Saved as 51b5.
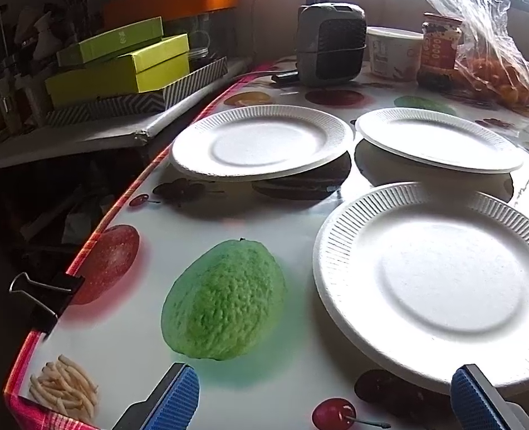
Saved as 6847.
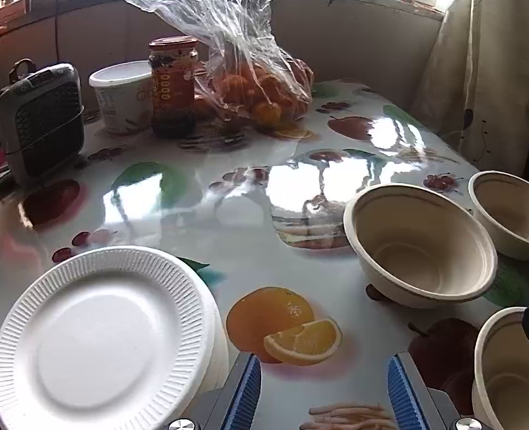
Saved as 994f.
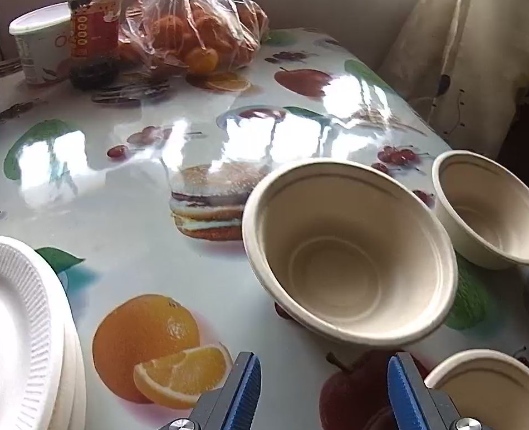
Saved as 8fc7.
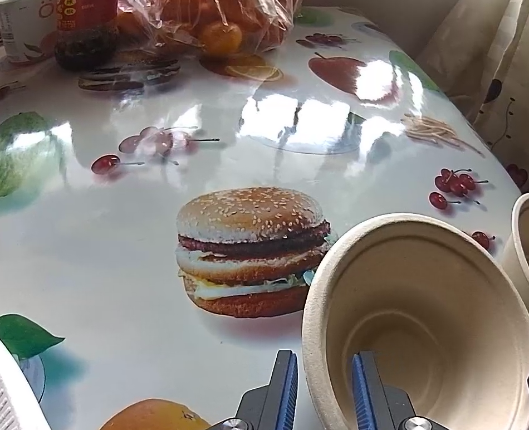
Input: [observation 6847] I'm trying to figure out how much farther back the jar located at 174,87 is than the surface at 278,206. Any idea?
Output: 7.4cm.
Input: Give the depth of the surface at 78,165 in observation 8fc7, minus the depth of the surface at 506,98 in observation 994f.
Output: -25.4cm.
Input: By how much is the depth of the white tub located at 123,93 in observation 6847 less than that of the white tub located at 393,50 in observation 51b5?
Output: 8.5cm.
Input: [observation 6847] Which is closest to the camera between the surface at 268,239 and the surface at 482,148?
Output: The surface at 268,239.
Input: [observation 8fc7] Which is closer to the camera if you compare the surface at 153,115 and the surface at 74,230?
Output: The surface at 74,230.
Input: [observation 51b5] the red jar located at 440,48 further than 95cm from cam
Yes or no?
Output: No.
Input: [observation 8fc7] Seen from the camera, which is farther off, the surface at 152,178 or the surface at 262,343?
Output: The surface at 152,178.
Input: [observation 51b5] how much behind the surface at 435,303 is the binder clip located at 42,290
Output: 4.9cm.
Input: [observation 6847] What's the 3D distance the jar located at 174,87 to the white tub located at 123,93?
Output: 7.8cm.
